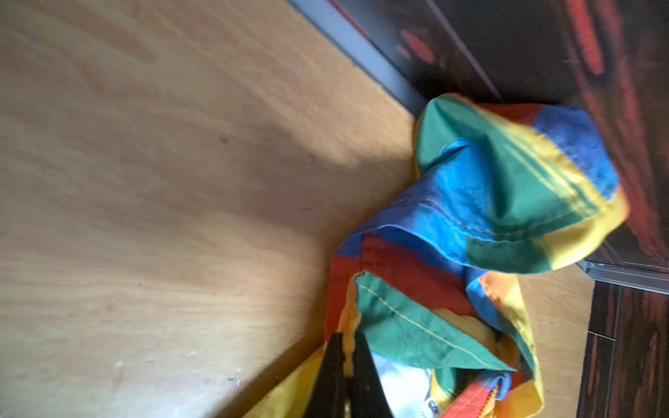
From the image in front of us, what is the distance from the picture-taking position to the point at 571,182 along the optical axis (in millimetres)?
147

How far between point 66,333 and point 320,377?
0.10 meters

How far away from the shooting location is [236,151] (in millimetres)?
123

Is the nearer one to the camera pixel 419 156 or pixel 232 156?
pixel 232 156

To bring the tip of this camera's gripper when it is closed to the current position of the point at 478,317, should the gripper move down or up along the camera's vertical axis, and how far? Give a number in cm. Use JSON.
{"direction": "down", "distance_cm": 2.9}

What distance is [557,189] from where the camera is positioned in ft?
0.49

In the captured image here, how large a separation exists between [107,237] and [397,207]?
14.3cm

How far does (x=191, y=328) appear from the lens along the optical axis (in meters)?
0.12

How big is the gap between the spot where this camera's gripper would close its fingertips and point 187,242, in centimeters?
8.6

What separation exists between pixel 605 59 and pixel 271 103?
19.6 centimetres

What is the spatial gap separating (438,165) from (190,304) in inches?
6.74

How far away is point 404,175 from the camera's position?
0.19 m

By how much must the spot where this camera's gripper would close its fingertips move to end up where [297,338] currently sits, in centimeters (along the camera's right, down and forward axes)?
(-2.9, 2.1, 5.0)

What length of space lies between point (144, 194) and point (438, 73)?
208mm

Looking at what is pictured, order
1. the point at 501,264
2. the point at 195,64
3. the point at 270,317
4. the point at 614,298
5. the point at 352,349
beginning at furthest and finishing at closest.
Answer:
the point at 614,298
the point at 501,264
the point at 270,317
the point at 195,64
the point at 352,349

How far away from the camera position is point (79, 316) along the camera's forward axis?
0.309ft

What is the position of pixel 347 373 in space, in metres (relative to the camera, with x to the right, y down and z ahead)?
(0.001, 0.046, 0.072)

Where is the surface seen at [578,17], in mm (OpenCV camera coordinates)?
(123, -97, 124)

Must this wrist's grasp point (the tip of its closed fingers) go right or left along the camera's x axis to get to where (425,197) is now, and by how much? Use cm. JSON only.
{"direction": "right", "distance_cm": 5.3}

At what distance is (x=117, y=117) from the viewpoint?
0.10m

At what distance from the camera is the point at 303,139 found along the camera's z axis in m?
0.14

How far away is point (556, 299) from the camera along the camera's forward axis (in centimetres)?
39.8

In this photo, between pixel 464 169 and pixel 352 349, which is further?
pixel 464 169

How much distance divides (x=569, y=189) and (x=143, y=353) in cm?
24.7

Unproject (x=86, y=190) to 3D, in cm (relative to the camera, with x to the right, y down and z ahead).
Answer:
(-10.4, -0.9, 9.4)

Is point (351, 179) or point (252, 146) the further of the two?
point (351, 179)

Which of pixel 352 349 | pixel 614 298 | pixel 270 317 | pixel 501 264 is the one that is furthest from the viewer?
pixel 614 298
